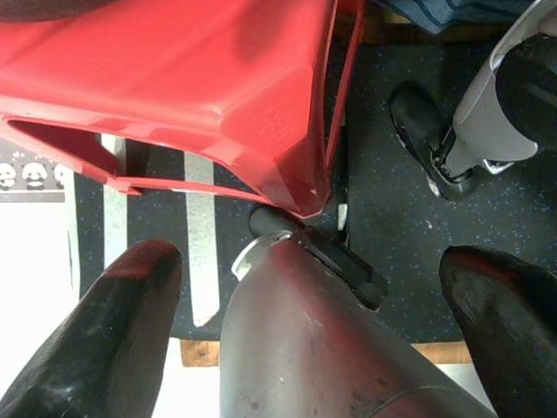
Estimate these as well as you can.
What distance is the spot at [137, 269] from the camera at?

74 mm

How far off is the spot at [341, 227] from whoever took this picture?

660 mm

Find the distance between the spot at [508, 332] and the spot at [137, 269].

72 mm

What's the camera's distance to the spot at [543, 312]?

67 mm

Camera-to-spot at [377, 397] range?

110 mm

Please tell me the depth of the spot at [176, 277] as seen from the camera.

92 mm

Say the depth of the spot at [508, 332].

74 mm

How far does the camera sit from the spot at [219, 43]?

189 mm

